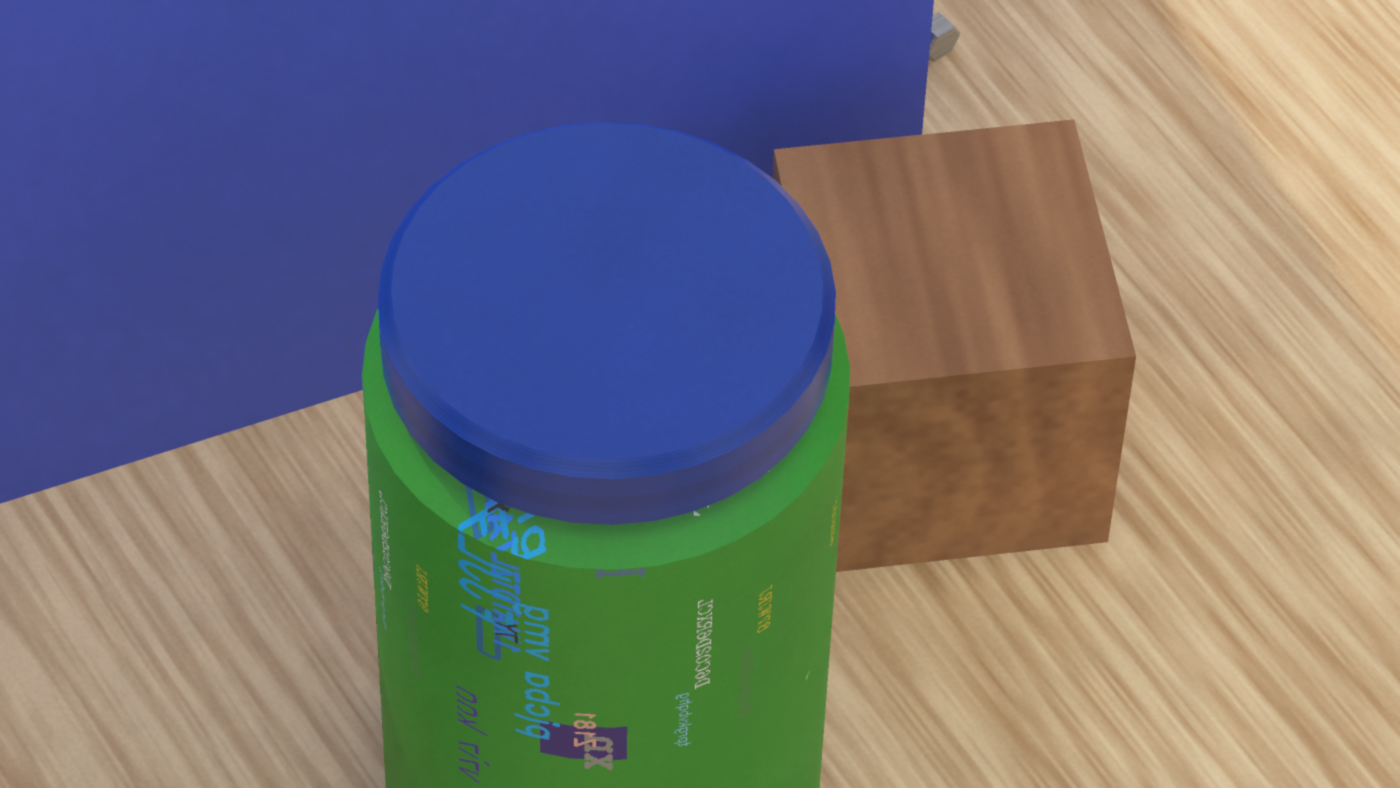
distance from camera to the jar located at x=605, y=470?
The jar located at x=605, y=470 sits about 67.2 centimeters away.

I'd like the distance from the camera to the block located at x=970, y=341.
80.8 centimeters, roughly.

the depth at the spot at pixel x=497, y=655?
Maybe 70.8 centimeters.

